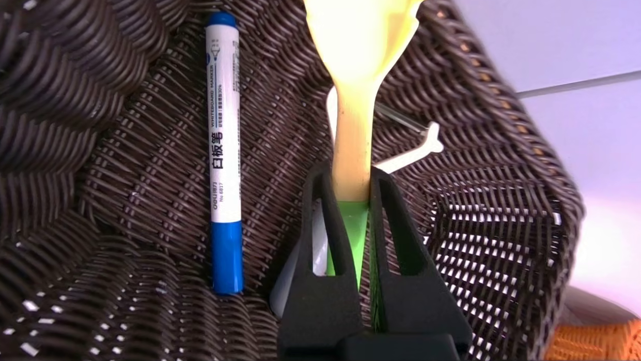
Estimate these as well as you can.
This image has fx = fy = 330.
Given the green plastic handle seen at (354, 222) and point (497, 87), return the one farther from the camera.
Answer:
Point (497, 87)
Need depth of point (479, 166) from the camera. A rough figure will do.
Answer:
9 inches
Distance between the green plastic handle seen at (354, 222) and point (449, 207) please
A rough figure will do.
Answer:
7 inches
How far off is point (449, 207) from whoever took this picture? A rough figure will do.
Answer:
11 inches
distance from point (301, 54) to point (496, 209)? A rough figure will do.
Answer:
7 inches
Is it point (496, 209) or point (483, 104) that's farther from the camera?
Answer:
Point (496, 209)
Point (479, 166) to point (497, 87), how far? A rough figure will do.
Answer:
3 inches
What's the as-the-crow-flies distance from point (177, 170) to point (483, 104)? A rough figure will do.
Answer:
6 inches
